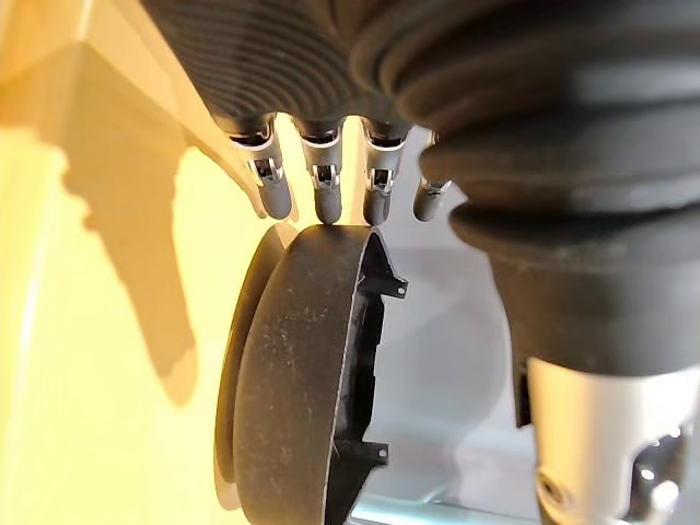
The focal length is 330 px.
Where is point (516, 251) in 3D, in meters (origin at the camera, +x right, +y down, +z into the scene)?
(0.025, -0.003, 0.052)

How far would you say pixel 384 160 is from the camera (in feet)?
0.417

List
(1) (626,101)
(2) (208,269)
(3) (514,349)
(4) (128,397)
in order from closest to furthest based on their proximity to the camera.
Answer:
(1) (626,101) → (3) (514,349) → (4) (128,397) → (2) (208,269)

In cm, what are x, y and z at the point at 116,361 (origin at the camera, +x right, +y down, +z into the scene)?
(-5.8, 2.1, 7.8)

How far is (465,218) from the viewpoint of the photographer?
6.2 centimetres

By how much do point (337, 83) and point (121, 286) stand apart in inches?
2.68

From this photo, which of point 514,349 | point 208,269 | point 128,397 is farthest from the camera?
point 208,269

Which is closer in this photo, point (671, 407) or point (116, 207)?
point (671, 407)

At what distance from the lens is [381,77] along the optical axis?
0.064m

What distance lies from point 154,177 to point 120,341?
0.134 ft

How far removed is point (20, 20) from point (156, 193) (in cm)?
3.8

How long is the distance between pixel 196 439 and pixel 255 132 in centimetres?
10.4

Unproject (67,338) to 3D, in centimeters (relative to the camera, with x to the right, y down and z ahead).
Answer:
(-5.9, 1.3, 6.6)

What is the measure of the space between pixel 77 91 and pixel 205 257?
5.4 cm

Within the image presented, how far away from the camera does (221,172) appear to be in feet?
0.364

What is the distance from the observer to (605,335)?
0.156ft

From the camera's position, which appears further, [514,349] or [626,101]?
[514,349]

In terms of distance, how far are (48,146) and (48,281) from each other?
0.025 meters

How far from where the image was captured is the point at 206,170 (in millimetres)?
102

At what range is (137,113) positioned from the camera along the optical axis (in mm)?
75

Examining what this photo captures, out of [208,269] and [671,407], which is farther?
[208,269]

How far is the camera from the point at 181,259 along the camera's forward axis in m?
0.096

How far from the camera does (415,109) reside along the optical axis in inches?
2.55
